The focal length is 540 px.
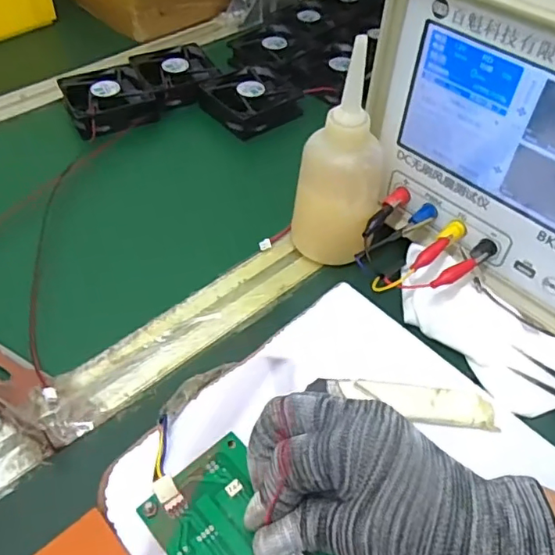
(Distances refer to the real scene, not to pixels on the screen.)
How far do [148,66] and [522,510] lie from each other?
0.53 meters

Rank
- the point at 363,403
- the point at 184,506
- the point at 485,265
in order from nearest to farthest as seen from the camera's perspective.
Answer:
1. the point at 363,403
2. the point at 184,506
3. the point at 485,265

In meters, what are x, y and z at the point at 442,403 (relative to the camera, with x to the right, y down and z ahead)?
(0.098, 0.075, 0.323)

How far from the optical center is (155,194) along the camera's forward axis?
1.788 ft

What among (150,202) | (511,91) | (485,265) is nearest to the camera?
(511,91)

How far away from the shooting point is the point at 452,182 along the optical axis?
0.38 meters

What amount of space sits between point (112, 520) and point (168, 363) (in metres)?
0.11

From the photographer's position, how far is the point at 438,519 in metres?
0.23

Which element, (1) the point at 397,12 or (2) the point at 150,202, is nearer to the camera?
(1) the point at 397,12

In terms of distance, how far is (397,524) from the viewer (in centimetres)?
23.0

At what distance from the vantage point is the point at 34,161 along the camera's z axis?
0.56 meters

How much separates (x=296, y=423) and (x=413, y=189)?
8.56 inches

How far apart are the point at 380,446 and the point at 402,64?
0.816 ft

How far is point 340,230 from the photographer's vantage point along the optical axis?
0.40 metres

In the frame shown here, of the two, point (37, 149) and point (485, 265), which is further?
point (37, 149)

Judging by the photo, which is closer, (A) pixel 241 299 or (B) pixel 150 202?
(A) pixel 241 299

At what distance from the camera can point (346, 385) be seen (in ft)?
1.09

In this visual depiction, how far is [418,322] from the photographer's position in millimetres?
380

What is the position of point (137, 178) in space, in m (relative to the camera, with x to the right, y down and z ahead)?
(-0.137, -0.096, 0.529)

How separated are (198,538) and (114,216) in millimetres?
320

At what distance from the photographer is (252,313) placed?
0.39 meters

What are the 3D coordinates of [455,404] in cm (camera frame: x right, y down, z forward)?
(10.6, 7.6, 32.3)

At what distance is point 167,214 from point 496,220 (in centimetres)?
32.4
